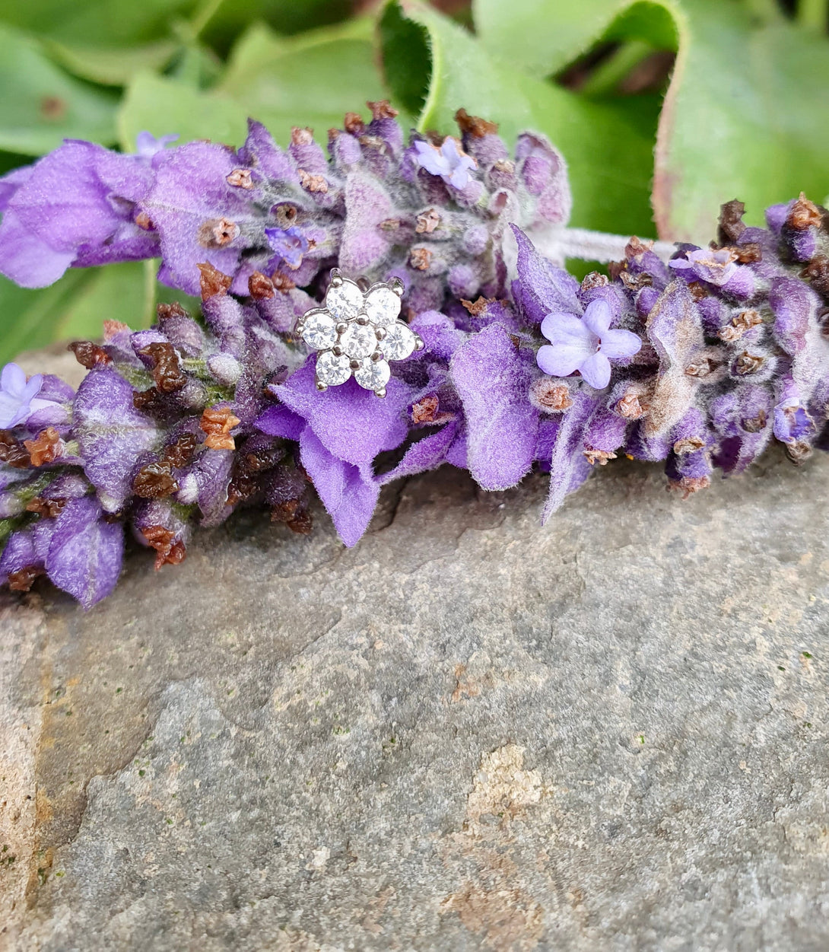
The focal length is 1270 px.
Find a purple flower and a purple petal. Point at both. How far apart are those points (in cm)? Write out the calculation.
Purple flower: pixel (585, 345), depth: about 10.2 cm
Purple petal: pixel (495, 408), depth: about 10.3 cm
Offset across the image: about 0.9 cm
Depth offset = 10.3 - 10.2 = 0.1 cm
Distance = sqrt(offset across the image^2 + depth offset^2) = sqrt(0.9^2 + 0.1^2) = 0.9 cm
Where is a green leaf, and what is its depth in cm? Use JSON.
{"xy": [303, 76], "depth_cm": 15.5}
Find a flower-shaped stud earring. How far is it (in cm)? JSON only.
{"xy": [358, 333], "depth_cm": 10.4}
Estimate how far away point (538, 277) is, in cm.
10.5
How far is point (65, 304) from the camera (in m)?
0.166
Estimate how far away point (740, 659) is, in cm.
10.4
